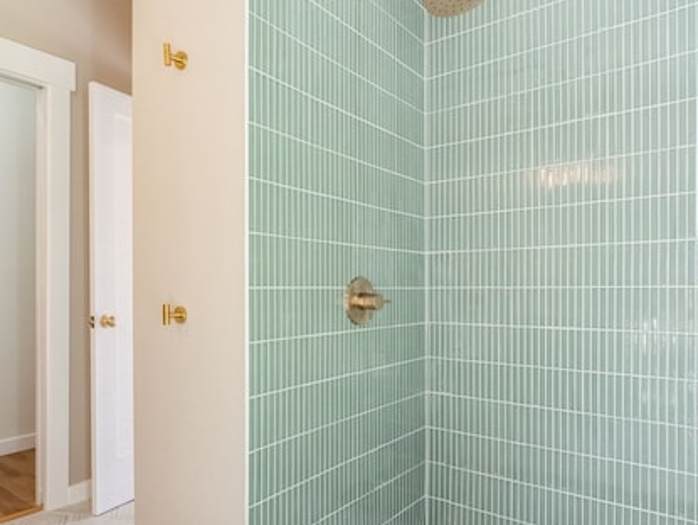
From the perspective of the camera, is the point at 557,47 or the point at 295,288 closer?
the point at 295,288

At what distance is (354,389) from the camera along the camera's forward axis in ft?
5.41

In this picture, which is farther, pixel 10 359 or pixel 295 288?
pixel 10 359

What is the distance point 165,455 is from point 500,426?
1.13 m

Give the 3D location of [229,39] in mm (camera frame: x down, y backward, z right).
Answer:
(-558, -1397, -302)

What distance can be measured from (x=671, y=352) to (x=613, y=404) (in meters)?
0.24

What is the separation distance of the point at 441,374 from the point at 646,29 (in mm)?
1288

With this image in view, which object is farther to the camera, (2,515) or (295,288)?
(2,515)

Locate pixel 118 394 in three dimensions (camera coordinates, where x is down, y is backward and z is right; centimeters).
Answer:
(61, -238, -105)

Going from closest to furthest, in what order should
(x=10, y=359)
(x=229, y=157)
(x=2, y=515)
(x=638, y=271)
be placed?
1. (x=229, y=157)
2. (x=638, y=271)
3. (x=2, y=515)
4. (x=10, y=359)

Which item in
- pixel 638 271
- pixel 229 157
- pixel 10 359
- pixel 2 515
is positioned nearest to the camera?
pixel 229 157

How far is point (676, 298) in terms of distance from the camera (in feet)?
5.07

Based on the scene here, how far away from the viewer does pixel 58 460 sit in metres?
2.33

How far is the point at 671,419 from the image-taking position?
154cm

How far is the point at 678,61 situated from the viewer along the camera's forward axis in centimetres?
158

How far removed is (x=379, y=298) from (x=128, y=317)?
4.55 ft

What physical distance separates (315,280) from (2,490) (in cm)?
224

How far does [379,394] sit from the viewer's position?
177 cm

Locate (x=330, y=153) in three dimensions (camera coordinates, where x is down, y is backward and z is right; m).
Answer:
(-0.32, -1.61, -0.05)

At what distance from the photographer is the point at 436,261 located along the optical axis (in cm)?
203

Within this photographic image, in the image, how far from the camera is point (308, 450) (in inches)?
58.1

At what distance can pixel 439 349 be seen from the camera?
2009 millimetres

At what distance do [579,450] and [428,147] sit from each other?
3.95ft
